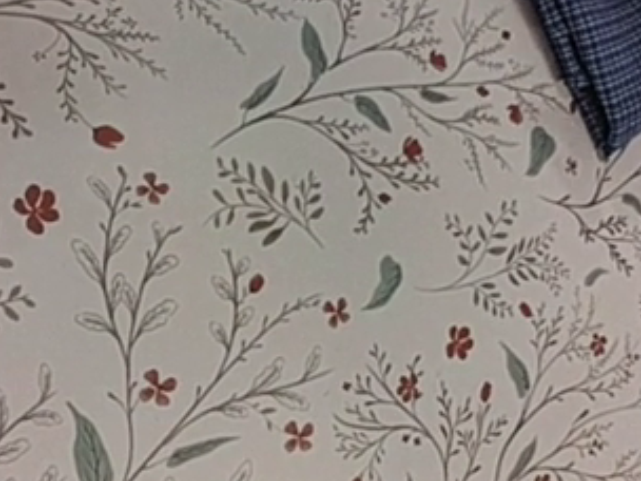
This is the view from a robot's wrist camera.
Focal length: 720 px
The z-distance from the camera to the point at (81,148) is 25.8cm.
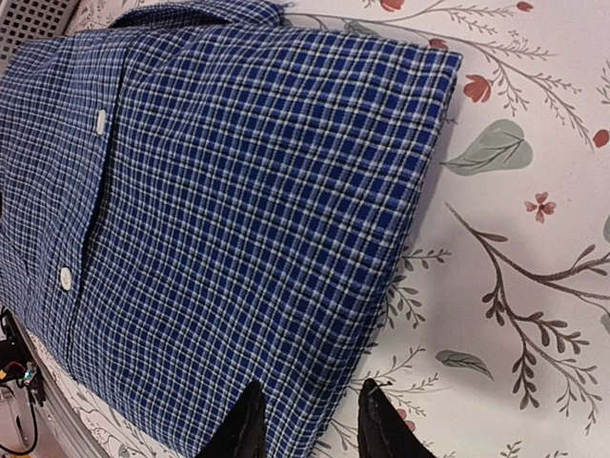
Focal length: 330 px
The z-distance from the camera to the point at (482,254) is 10.4cm.
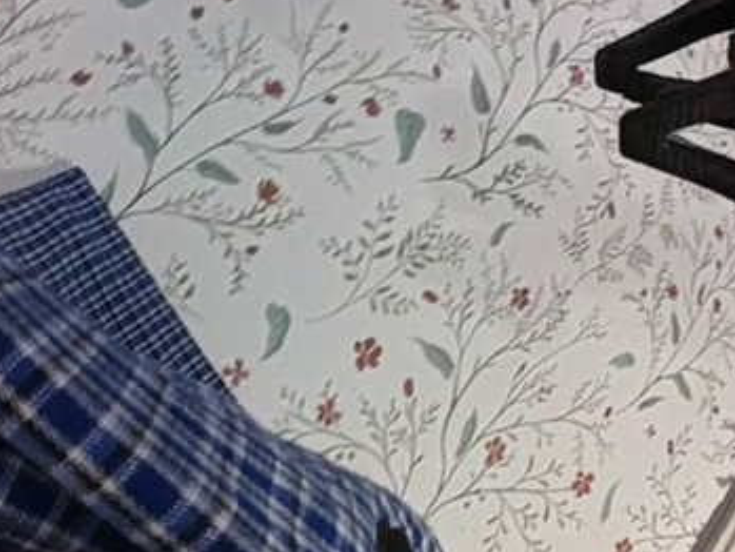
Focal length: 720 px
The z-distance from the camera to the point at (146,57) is 31.9cm.
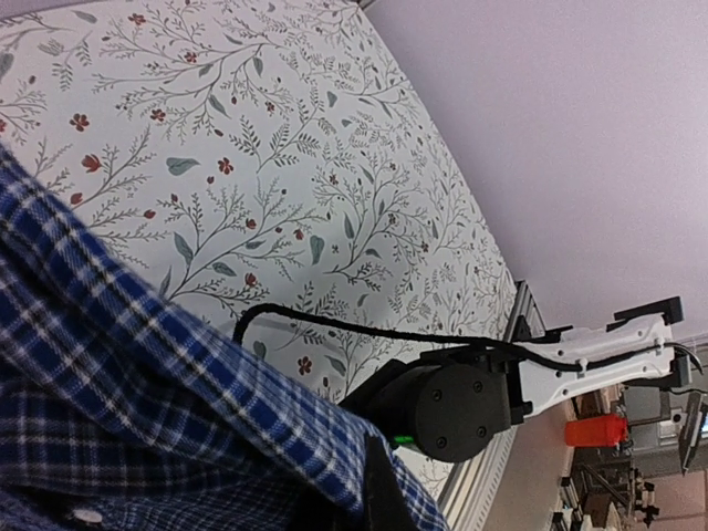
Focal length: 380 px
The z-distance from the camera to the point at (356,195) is 46.0cm.
